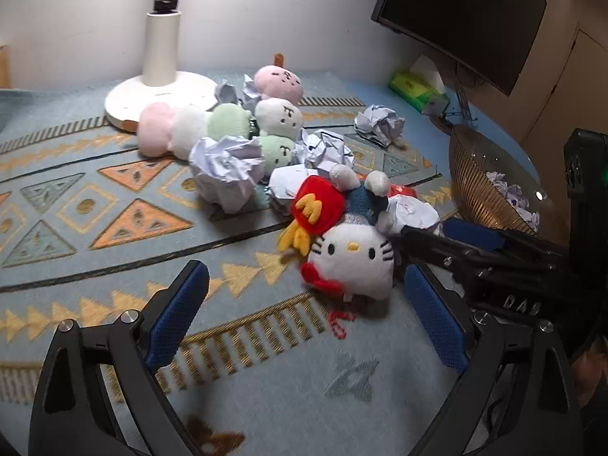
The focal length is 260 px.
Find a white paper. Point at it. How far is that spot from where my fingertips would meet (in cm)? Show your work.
Where the fingertips would meet: at (304, 258), depth ≈ 13.1 cm
White paper: at (227, 169), depth ≈ 15.8 cm
Forward = object depth − fingertip depth = 15.8 − 13.1 = 2.7 cm
Right of the fingertips ≈ -4.9 cm
Down from the fingertips ≈ -4.8 cm
Total distance = √(forward² + right² + down²) = √(2.7² + (-4.9)² + (-4.8)²) = 7.4 cm
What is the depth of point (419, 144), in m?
0.40
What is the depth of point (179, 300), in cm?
8.0
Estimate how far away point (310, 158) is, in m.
0.21
